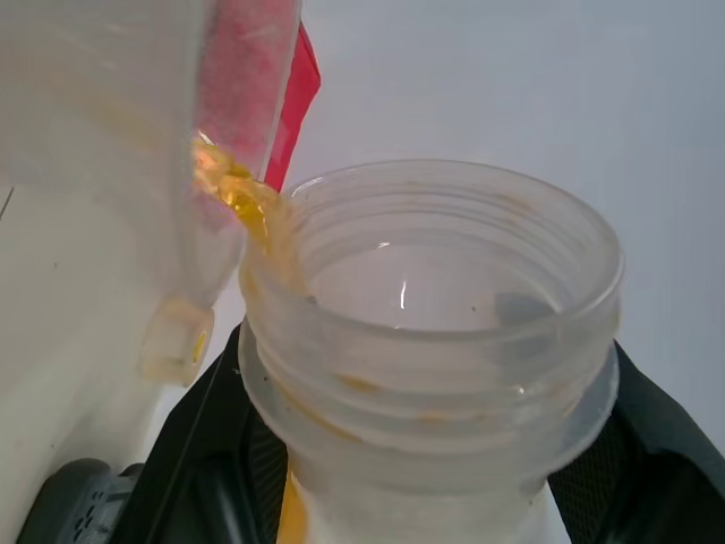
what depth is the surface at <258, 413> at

66 mm

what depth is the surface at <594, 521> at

69 mm

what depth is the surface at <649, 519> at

63 mm

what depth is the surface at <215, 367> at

70 mm

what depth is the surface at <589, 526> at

69 mm

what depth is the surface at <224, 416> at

64 mm

